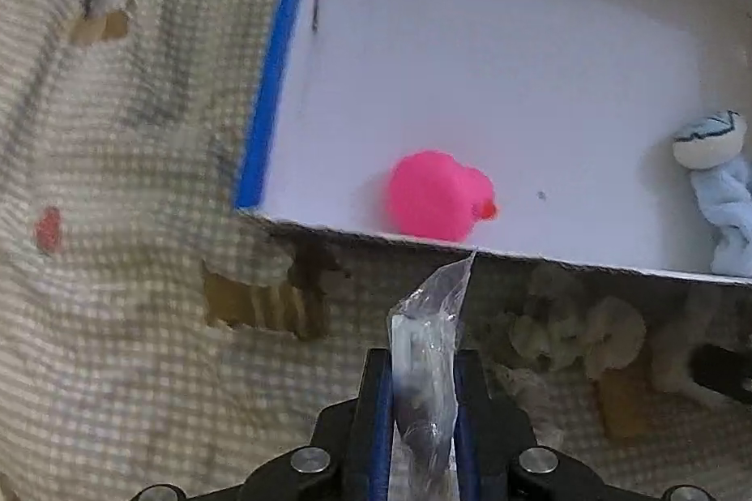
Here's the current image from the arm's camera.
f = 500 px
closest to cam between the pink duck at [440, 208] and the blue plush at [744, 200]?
the pink duck
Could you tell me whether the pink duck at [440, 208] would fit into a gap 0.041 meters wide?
no
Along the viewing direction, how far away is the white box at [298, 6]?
~0.136 meters
